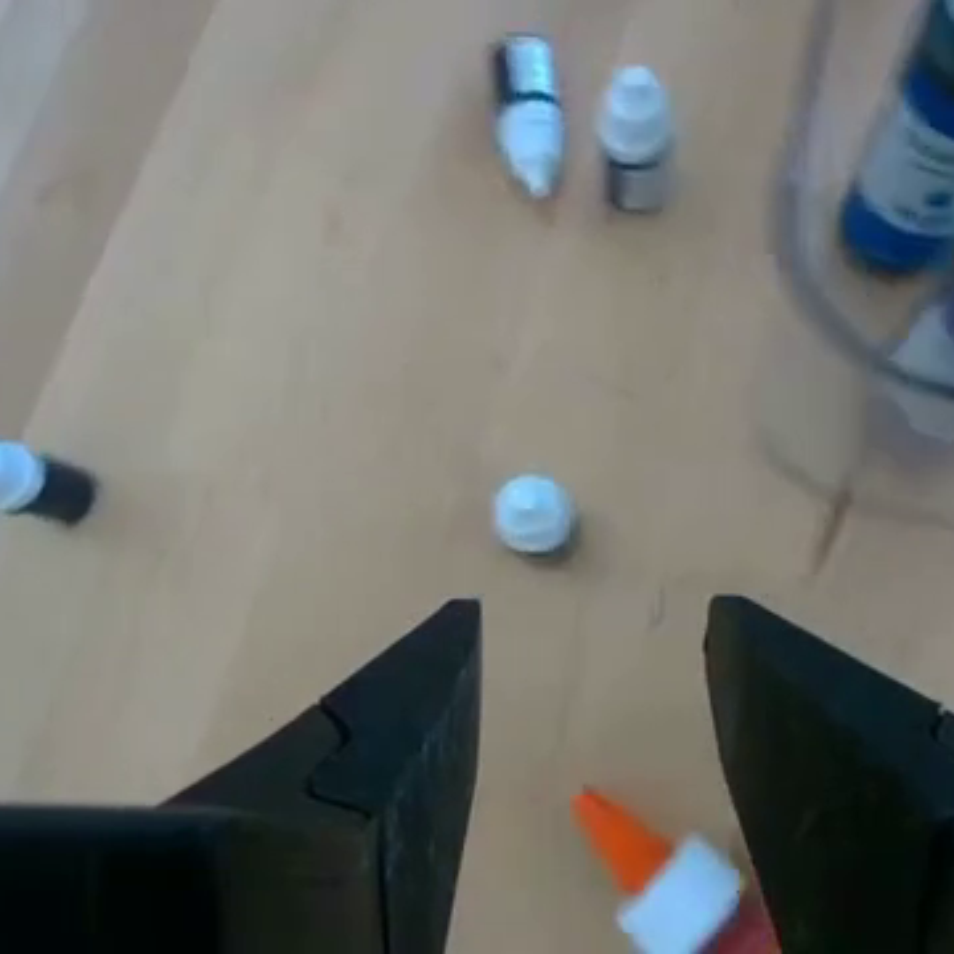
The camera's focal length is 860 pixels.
If a level laser beam moves downward across the image from its top, which of the orange-tipped bottle at x=687, y=912 or the tiny white-capped bottle at x=634, y=117 does it cross first?
(1) the orange-tipped bottle
(2) the tiny white-capped bottle
(2)
To push the tiny white-capped bottle at x=634, y=117 off the nearer of the photo's left and right edges, which side of it do I poke, left or right?
(1) right
(2) left
(2)
